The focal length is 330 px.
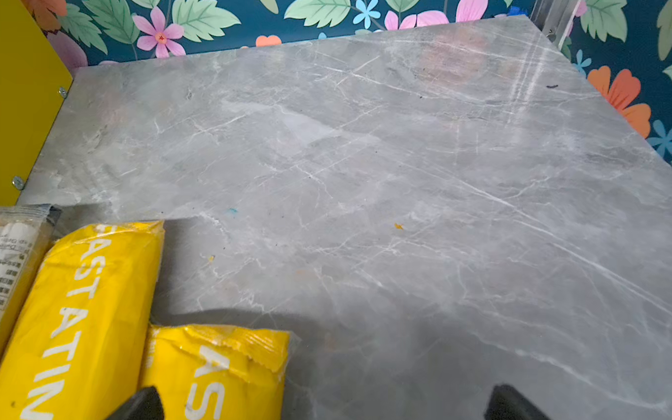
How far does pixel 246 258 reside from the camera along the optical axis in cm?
21.2

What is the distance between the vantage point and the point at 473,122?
0.918 feet

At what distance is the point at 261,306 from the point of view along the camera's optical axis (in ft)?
0.63

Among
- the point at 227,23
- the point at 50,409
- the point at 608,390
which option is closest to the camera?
the point at 50,409

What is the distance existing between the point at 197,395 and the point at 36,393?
0.211ft

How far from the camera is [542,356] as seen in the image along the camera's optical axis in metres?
0.17

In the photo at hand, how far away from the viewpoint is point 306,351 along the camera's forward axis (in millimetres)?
175

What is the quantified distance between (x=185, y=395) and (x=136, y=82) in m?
0.34

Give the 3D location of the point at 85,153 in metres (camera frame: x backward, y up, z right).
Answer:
(-0.286, 0.047, -0.223)

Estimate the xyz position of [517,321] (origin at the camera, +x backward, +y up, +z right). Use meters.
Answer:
(-0.179, -0.055, 0.096)

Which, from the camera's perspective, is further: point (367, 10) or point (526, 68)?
point (367, 10)

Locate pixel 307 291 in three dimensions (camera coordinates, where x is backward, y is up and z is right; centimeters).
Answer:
(-19.6, -4.5, -1.7)

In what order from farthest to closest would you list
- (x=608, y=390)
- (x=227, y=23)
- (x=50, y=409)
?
(x=227, y=23) > (x=608, y=390) > (x=50, y=409)

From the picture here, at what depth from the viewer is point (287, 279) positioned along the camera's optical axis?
20.1 cm

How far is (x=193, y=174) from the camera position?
26.3cm

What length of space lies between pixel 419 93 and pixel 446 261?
0.549ft

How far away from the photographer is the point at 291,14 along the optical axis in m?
0.40

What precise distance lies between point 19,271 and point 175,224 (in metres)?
0.09

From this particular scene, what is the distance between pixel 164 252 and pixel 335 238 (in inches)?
4.56

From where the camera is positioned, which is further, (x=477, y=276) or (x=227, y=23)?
(x=227, y=23)

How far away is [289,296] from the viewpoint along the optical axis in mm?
195

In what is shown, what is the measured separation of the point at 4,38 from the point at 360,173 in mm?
323

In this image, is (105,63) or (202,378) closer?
(202,378)
